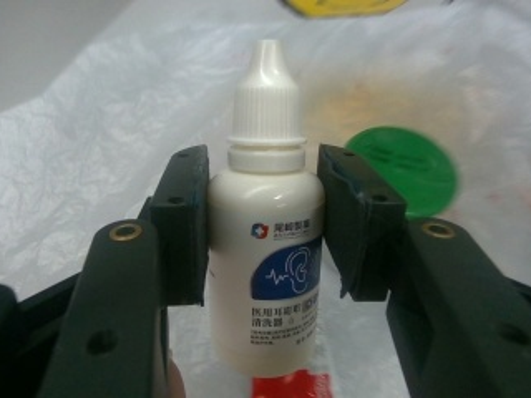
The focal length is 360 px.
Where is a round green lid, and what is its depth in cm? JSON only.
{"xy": [409, 160], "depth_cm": 12.4}
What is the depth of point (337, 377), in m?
0.13
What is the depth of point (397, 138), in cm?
12.9
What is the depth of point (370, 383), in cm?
13.2
